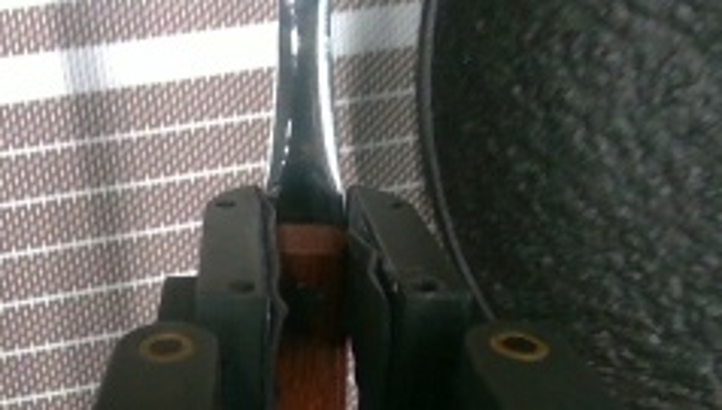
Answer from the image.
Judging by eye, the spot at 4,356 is 6.3 inches from the camera.
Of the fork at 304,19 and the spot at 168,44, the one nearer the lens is the fork at 304,19.
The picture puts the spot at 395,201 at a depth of 3.8 inches.
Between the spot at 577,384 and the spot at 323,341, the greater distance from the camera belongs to the spot at 323,341.
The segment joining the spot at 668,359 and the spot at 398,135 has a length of 3.9 inches.
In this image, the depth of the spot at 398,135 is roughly 7.2 inches.
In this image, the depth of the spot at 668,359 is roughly 8.0 inches.
